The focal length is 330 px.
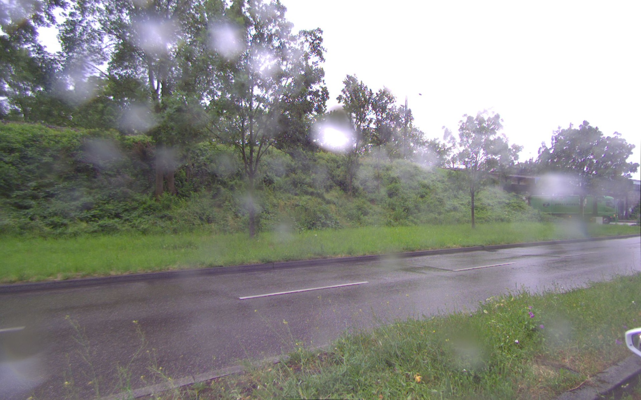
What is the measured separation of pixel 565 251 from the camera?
12.6m

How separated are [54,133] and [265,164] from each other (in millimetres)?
12482

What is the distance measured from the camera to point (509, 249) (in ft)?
53.5

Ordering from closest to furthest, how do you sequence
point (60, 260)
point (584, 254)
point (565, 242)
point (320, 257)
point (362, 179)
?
point (60, 260) < point (320, 257) < point (584, 254) < point (565, 242) < point (362, 179)

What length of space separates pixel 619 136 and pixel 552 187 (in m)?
5.79

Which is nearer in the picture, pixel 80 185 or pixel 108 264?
pixel 108 264

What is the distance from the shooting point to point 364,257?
11.4 meters

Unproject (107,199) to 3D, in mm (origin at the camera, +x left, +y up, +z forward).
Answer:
(10372, 115, 15842)

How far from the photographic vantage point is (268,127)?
11638mm

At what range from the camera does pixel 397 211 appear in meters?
22.2

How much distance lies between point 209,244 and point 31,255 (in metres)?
4.90

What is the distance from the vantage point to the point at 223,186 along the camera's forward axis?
19.4 metres

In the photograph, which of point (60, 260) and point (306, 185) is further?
point (306, 185)

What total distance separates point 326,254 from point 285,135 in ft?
14.9

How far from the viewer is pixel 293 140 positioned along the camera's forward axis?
40.2 feet

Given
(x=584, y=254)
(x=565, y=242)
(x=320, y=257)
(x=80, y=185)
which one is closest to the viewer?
(x=320, y=257)

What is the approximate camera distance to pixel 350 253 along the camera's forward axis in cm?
1133

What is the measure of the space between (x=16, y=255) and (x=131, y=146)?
13210 millimetres

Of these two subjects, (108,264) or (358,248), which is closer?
(108,264)

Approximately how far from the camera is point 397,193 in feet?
84.7

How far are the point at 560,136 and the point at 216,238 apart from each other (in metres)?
30.2

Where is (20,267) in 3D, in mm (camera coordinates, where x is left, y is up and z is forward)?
(6907, -1425, 7514)

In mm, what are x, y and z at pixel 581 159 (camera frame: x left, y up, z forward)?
(-21455, 3461, 27245)
